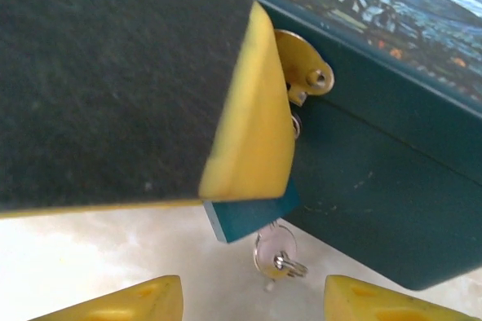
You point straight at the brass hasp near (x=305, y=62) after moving 0.01 metres right and 0.06 metres up.
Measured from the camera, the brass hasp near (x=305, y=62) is 0.08 metres away.
